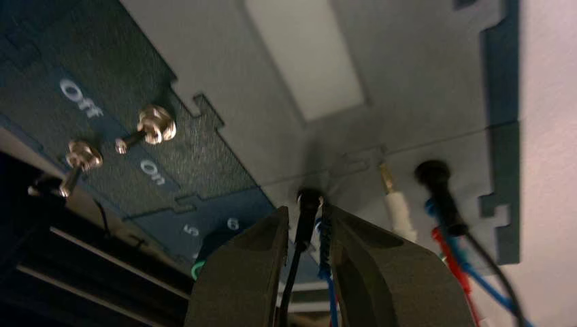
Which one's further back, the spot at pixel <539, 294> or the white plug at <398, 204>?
The spot at pixel <539, 294>.
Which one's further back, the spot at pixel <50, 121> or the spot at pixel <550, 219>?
The spot at pixel <550, 219>.
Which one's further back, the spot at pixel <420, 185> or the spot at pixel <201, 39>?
The spot at pixel <420, 185>.
